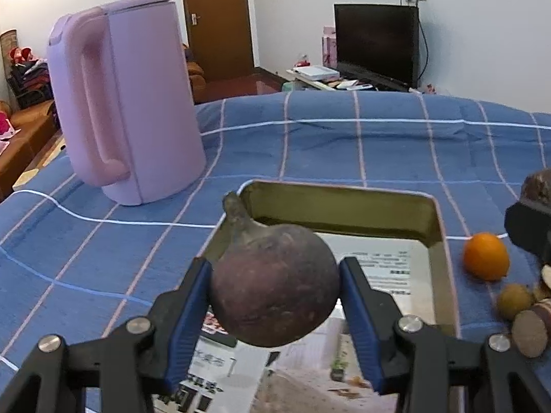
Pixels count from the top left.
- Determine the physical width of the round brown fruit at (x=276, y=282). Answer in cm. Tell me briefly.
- I'd put it at 4.2 cm.
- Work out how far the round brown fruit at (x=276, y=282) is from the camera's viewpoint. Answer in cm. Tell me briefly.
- The depth is 9.3 cm.
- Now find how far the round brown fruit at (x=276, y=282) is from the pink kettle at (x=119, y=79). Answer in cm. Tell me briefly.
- It comes to 24.9 cm.
